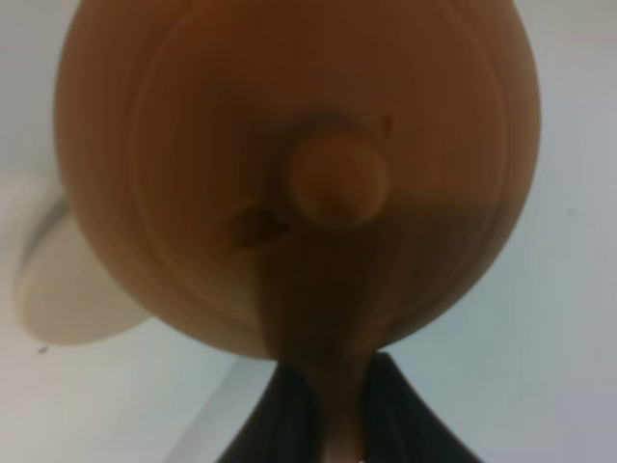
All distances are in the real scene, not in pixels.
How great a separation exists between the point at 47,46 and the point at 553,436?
38.5 cm

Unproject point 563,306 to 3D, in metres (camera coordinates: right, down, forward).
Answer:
(0.147, 0.041, 0.336)

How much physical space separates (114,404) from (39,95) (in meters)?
0.212

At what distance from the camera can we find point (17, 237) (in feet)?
0.579

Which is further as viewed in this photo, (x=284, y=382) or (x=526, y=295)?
(x=526, y=295)

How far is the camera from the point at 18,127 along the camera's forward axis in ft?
0.486

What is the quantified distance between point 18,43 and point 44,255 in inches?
3.10

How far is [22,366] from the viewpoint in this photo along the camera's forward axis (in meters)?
0.228

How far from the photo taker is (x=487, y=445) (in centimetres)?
38.3

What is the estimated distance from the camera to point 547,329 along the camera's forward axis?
34.1cm

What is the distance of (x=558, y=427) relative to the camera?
0.389m

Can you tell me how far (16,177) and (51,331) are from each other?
0.281 feet

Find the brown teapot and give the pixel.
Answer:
(194,145)

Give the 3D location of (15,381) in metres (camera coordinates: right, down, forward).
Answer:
(-0.115, 0.058, 0.233)

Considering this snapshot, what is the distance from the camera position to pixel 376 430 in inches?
3.67

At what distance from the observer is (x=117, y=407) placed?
0.317 metres

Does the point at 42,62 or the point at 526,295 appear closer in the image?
the point at 42,62
